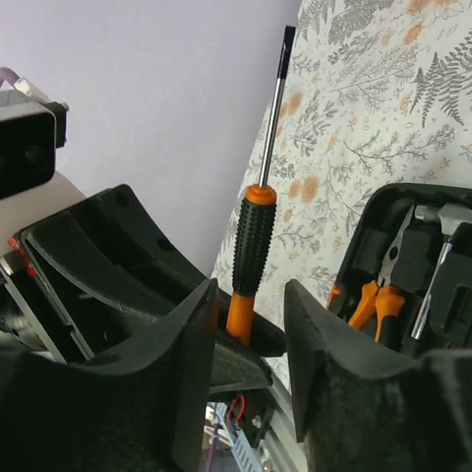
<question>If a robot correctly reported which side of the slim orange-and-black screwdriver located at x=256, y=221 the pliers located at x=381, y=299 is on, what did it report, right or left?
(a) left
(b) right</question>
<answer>b</answer>
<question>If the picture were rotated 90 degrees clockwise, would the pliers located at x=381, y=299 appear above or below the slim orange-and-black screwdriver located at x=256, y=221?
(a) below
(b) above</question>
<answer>a</answer>
